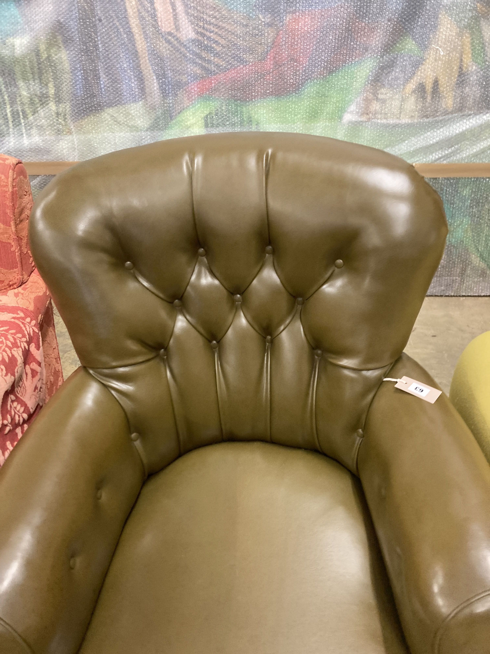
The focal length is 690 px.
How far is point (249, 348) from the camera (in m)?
1.216
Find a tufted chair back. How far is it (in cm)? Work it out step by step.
Pixel: (239, 283)
Edges: (46, 280), (428, 283)
Span in the image = sqrt((428 - 46)**2 + (283 - 280)**2) = 382 px
True span ~ 63.6 cm
Distance from the camera = focal length * true span / span in the image = 690 * 63.6 / 382 = 114.9 cm
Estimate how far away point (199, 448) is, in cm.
125.9
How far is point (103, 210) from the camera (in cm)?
111.3
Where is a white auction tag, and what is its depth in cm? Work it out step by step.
Pixel: (418, 389)
Edges: (397, 381), (438, 396)
Span in the image = sqrt((438 - 397)**2 + (396 - 381)**2) = 44 px
True span ~ 7.0 cm
Distance from the camera = focal length * true span / span in the image = 690 * 7.0 / 44 = 109.8 cm
